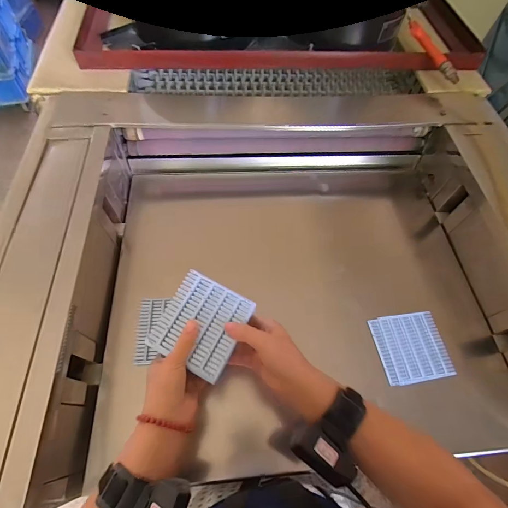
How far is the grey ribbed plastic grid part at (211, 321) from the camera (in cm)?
40.2
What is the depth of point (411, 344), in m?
0.522
